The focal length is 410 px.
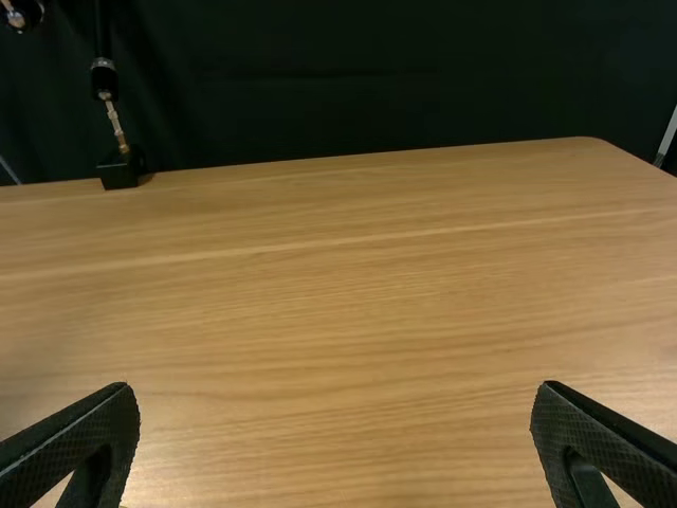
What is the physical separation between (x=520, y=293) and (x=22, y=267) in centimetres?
47.9

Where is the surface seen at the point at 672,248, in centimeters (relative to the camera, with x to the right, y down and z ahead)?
(32.7, -0.8, 38.9)

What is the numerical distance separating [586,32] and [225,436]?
76.6 centimetres

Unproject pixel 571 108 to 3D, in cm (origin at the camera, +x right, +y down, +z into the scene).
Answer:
(41.8, -25.7, 70.7)

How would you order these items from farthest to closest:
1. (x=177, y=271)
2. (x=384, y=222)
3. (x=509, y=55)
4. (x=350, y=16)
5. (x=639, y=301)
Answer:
(x=509, y=55) → (x=350, y=16) → (x=384, y=222) → (x=177, y=271) → (x=639, y=301)

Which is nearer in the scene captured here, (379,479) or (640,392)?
(379,479)

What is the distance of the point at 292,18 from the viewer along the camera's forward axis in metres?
0.603

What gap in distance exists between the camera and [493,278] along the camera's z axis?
36.2 cm

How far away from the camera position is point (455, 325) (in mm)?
318

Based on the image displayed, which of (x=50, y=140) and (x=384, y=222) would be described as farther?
(x=50, y=140)

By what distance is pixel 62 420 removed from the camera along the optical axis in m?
0.073

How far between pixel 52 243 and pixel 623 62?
87.6 cm

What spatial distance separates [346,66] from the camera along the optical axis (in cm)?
64.4

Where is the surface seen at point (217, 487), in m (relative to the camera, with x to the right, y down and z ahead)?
(-0.063, 0.128, 0.225)

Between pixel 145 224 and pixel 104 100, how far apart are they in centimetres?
20.2

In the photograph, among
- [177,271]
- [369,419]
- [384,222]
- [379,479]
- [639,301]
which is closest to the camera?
[379,479]

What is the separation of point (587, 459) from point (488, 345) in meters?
0.236

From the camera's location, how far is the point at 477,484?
219mm

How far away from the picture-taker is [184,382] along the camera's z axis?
0.934 ft

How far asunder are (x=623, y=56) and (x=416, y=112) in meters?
0.347

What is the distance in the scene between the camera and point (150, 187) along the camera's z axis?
558 millimetres

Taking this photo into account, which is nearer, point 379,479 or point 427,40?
point 379,479

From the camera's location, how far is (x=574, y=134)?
73.4 centimetres
